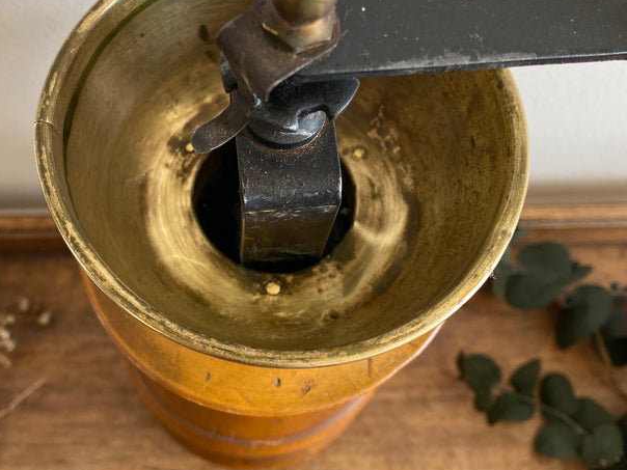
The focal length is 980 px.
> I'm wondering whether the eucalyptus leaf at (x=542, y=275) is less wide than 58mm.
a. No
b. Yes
b
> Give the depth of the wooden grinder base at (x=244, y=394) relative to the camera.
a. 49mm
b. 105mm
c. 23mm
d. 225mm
d
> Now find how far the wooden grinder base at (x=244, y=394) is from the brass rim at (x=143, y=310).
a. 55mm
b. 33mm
a
